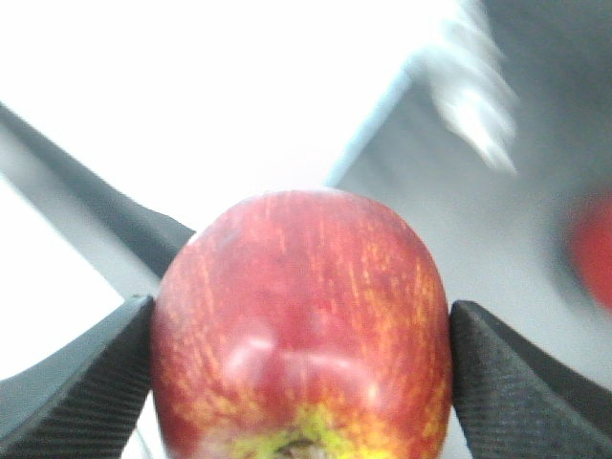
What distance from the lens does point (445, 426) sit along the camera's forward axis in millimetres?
107

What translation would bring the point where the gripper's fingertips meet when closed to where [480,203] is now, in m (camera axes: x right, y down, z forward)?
(0.119, -0.037, 0.211)

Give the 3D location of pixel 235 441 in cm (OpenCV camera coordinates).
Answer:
(-1.4, 4.5, 9.5)

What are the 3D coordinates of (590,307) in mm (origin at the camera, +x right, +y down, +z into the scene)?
(185, 61, 315)

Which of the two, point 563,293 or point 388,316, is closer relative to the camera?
point 388,316

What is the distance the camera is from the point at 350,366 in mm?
93

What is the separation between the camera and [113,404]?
9.4cm

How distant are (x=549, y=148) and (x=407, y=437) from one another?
29.1cm

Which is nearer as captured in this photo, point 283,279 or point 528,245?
point 283,279

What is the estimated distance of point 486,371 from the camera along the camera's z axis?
9.9 cm

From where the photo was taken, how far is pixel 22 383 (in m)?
0.077

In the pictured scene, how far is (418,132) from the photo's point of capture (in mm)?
339

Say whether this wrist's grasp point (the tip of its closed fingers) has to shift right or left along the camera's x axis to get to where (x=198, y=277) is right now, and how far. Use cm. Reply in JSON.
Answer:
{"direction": "left", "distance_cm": 2.5}

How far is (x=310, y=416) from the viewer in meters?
0.093

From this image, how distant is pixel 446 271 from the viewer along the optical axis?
0.329 m

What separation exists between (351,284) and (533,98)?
29.5 cm

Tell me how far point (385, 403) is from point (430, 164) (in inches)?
10.36

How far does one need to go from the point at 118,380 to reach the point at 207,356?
1.8 cm

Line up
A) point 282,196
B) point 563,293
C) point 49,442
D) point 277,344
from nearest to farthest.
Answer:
1. point 49,442
2. point 277,344
3. point 282,196
4. point 563,293

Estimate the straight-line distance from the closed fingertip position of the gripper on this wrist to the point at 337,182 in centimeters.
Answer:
22.1

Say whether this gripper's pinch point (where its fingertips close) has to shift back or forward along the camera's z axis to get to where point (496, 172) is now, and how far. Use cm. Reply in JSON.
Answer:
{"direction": "forward", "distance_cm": 21.3}

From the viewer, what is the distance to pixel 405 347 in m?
0.099

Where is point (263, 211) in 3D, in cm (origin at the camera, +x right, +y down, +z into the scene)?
(-1.1, -0.1, 11.7)

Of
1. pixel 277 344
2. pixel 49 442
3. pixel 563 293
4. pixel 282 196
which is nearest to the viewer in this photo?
pixel 49 442

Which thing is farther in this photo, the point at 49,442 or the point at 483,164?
the point at 483,164

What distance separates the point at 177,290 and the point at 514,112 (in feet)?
0.987

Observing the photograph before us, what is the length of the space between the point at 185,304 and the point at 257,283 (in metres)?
0.017
